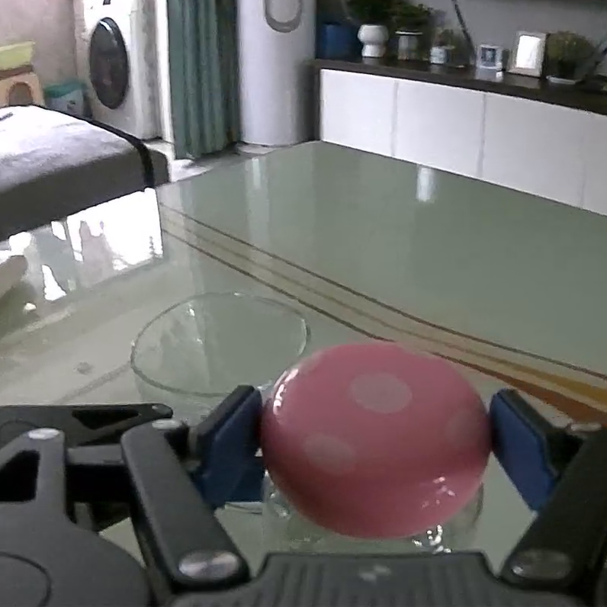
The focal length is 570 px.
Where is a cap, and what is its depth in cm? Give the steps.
Position in the image: (376, 440)
Endpoints: (261, 439), (489, 439)
Apparent size = 489 - 261 = 228 px
Actual size: about 5.2 cm
Distance from the camera = focal length * actual size / apparent size = 570 * 5.2 / 228 = 13.0 cm
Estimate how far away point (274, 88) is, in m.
2.263
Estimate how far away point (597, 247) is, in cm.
51.2
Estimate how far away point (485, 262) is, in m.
0.478
